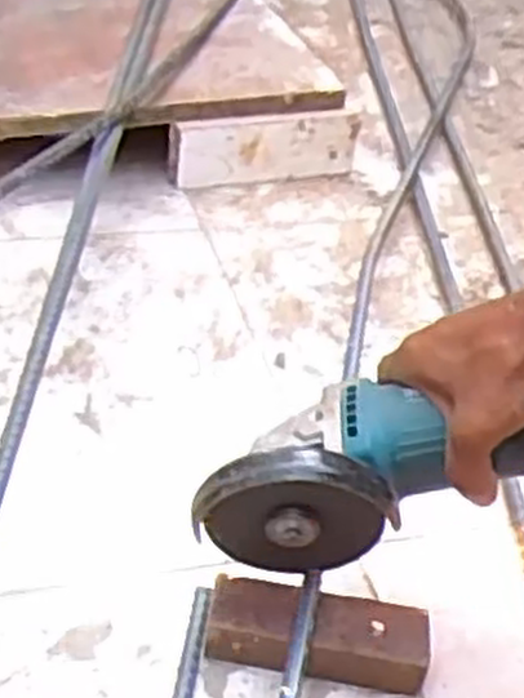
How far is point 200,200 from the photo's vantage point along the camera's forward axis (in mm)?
1019

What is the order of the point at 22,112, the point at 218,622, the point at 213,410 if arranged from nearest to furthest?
the point at 218,622 → the point at 213,410 → the point at 22,112

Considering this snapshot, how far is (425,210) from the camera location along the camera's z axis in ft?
3.396

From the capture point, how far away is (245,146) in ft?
3.336

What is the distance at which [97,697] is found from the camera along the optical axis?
0.548 m

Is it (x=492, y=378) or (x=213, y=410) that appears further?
(x=213, y=410)

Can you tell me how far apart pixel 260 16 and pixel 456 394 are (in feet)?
2.496

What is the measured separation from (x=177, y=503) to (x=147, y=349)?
0.556ft

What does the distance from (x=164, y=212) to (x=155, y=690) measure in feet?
1.783

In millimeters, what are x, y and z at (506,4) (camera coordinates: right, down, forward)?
(334, -468, 1514)

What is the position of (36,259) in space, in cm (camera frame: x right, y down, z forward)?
(-20.1, -7.8, 91.5)

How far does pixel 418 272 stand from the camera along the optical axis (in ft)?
3.100

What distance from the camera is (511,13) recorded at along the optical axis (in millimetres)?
1490

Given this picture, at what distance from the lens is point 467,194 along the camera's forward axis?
42.77 inches

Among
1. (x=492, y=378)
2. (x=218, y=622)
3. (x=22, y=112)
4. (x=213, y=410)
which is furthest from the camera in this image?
(x=22, y=112)

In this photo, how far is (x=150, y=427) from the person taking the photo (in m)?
0.746

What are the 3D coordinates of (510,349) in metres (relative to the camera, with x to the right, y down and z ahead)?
(0.118, 0.001, 0.500)

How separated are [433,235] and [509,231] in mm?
86

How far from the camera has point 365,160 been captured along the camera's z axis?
3.597ft

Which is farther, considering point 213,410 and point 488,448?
point 213,410

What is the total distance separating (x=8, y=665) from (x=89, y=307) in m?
0.361

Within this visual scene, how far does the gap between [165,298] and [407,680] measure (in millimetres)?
425

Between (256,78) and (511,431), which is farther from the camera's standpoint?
(256,78)
